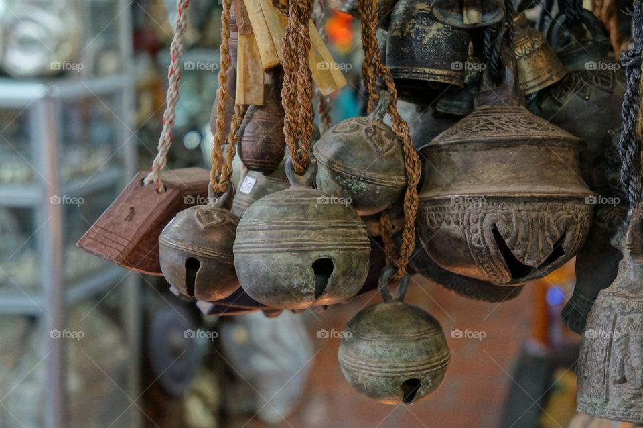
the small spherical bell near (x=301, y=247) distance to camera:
680 millimetres
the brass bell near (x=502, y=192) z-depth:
726 millimetres
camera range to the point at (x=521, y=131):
740 millimetres
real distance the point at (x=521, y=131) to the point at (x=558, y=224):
61 millimetres
